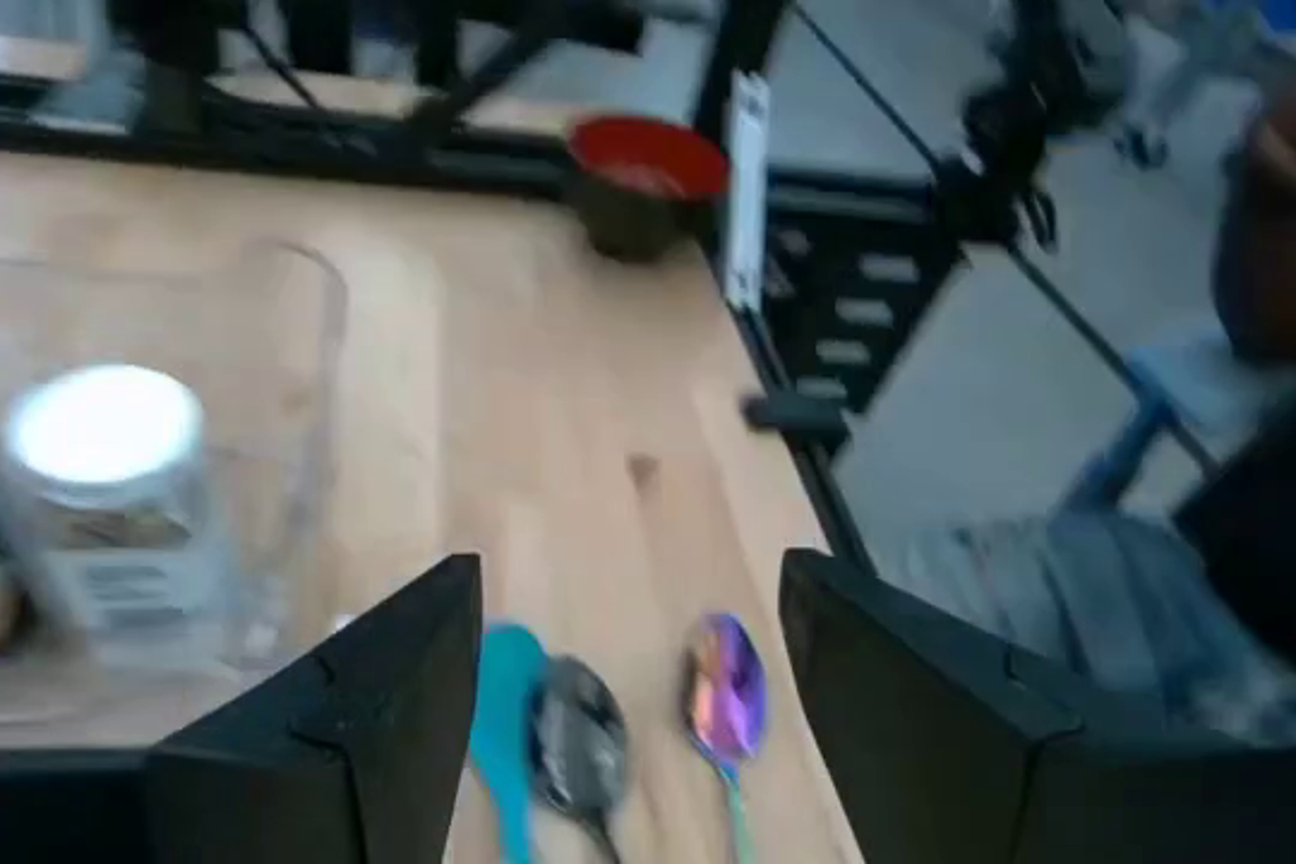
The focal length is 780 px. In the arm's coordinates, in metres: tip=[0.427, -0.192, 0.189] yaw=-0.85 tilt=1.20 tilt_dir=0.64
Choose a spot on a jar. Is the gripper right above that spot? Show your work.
Jar: at (118, 514)
Where the gripper would land: below the picture
Error right in the picture ~ -0.114 m
Error up in the picture ~ 0.075 m
Picture right, in the arm's axes = (cos(yaw), sin(yaw)) = (cos(-0.85), sin(-0.85)) = (0.660, -0.751)
Picture up, in the arm's axes = (-sin(yaw), cos(yaw)) = (0.751, 0.660)
Move = error right * picture right + error up * picture up = -0.114 * (0.660, -0.751) + 0.075 * (0.751, 0.660) = (-0.019, 0.135) m
Goal = tip + move = (0.427, -0.192) + (-0.019, 0.135) = (0.408, -0.057) m
Length of the move = sqrt((-0.019)**2 + 0.135**2) = 0.136 m
Lined up (within 0.02 m)? 0.136 >= 0.02, so no
